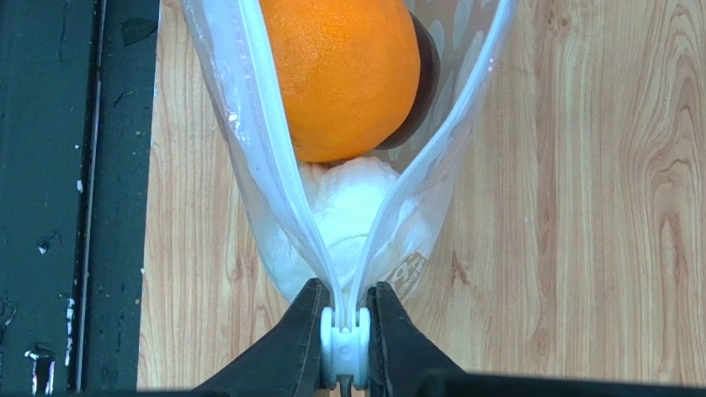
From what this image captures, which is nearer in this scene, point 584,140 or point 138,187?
point 138,187

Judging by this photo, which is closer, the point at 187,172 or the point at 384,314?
the point at 384,314

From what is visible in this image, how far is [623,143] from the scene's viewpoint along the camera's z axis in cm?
39.1

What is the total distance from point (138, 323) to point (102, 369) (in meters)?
0.04

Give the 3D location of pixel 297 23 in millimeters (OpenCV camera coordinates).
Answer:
(-18, -56, 177)

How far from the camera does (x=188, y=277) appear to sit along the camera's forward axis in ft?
1.10

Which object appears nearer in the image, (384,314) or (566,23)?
(384,314)

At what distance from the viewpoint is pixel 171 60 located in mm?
352

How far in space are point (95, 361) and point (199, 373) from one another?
67 mm

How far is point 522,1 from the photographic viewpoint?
0.39 meters

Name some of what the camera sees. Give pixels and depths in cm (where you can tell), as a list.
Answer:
- orange (340, 39): 17.8 cm
- bag (469, 7)

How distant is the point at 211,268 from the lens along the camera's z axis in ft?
1.11

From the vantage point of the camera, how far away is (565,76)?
0.39m

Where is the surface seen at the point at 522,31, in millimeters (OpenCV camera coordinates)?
(120, -117, 391)

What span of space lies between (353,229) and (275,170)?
0.093ft

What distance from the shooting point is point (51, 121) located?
33.4 centimetres

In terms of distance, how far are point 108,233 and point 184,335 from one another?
3.24 inches

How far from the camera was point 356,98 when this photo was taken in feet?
0.60
